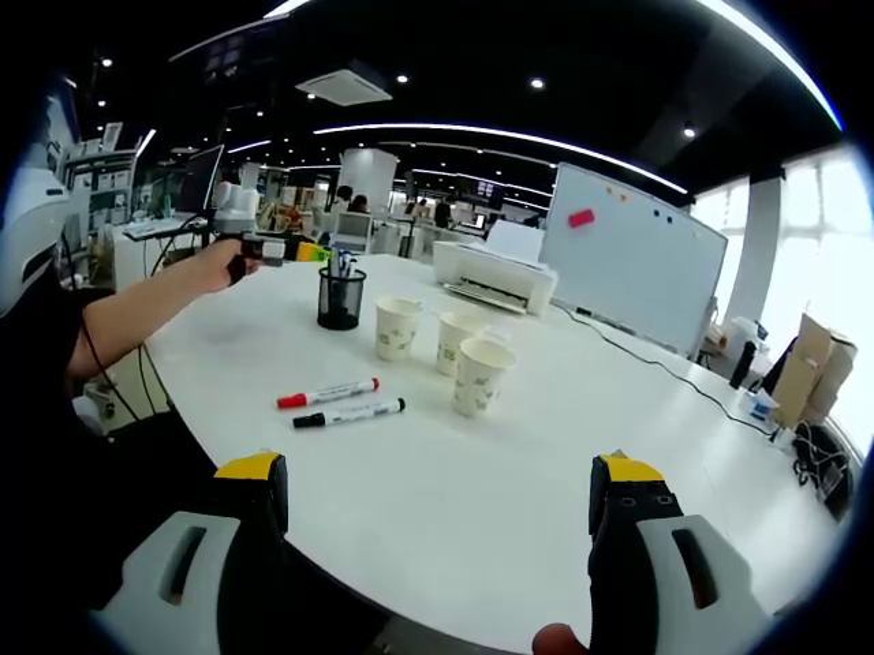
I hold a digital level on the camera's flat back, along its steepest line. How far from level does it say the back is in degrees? 69°
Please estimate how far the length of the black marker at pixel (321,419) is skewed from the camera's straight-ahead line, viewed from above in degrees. 50°
